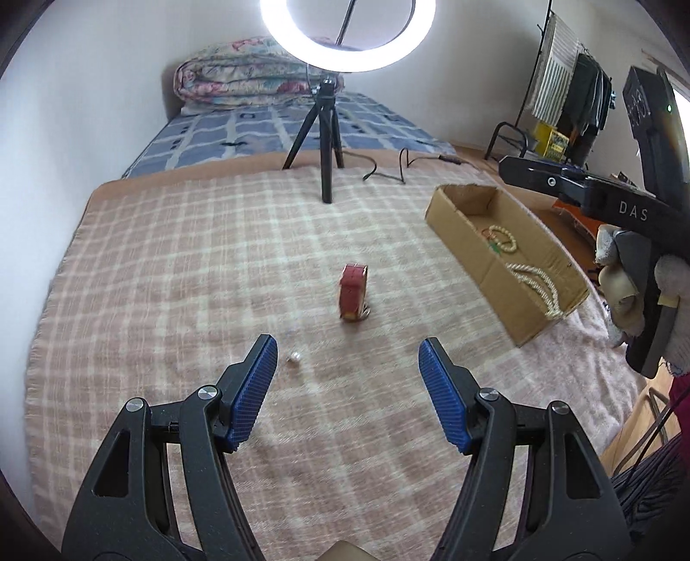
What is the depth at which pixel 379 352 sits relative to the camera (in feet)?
0.823

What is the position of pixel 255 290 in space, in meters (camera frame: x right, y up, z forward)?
(-0.099, -0.020, 0.281)

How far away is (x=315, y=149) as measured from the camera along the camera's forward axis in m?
0.612

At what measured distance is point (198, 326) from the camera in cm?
23.8

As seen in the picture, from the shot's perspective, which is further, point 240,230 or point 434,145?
point 434,145

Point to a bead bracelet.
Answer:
(503, 238)

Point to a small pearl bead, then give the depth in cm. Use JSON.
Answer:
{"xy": [294, 357], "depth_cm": 23.4}

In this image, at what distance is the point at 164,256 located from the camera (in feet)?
0.957

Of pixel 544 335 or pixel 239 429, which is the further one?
pixel 544 335

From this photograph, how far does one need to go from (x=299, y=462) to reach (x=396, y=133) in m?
0.912

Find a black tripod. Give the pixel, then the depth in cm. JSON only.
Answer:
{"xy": [328, 143], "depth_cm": 39.1}

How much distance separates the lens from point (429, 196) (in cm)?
48.0

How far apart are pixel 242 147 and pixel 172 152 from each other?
0.721ft

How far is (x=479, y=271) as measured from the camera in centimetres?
31.9

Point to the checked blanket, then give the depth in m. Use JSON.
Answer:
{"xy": [173, 259], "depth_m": 0.292}

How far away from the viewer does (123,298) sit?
237 mm

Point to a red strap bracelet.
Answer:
[354, 292]

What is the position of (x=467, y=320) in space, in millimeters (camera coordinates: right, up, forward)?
(145, -57, 290)

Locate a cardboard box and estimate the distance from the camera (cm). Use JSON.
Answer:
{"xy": [496, 276], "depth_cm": 28.9}

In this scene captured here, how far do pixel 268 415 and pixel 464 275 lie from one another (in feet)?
0.965

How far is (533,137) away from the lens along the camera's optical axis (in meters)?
1.526

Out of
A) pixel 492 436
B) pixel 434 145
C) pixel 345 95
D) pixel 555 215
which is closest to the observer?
pixel 492 436

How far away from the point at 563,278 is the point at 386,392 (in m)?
0.347
